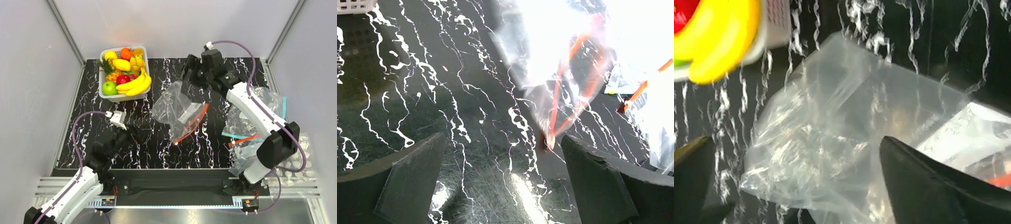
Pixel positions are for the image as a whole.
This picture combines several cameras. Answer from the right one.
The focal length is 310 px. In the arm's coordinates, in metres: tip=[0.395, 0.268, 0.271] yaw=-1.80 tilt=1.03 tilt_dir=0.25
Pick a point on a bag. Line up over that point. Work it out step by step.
Bag: pixel (859, 147)
Going straight down, the gripper lands at: (936, 119)
Gap right in the image ≈ -0.097 m
Gap up in the image ≈ -0.040 m
Image right, in the arm's axes = (cos(yaw), sin(yaw)) = (cos(-1.80), sin(-1.80)) = (-0.227, -0.974)
Image up, in the arm's axes = (-sin(yaw), cos(yaw)) = (0.974, -0.227)
Move = gap right × image right + gap up × image up = -0.097 × (-0.227, -0.974) + (-0.040) × (0.974, -0.227) = (-0.017, 0.104) m
Goal = tip + move = (0.395, 0.268) + (-0.017, 0.104) = (0.378, 0.372) m
Length of the move = √((-0.017)² + 0.104²) = 0.105 m
Lined up already (within 0.02 m)? 0.105 ≥ 0.02, so no
